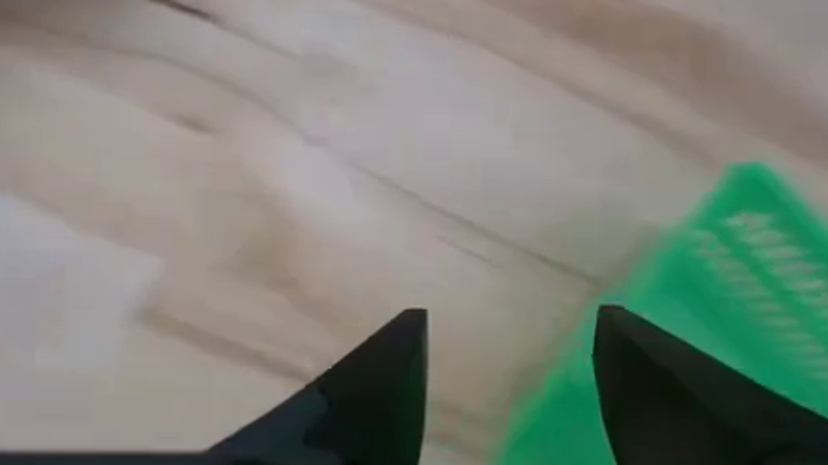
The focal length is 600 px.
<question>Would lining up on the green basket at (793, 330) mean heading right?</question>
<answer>Yes</answer>
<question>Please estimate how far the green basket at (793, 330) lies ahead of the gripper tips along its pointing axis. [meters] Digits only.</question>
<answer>0.078</answer>
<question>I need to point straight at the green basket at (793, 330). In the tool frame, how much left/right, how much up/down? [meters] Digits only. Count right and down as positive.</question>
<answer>(0.103, 0.045)</answer>
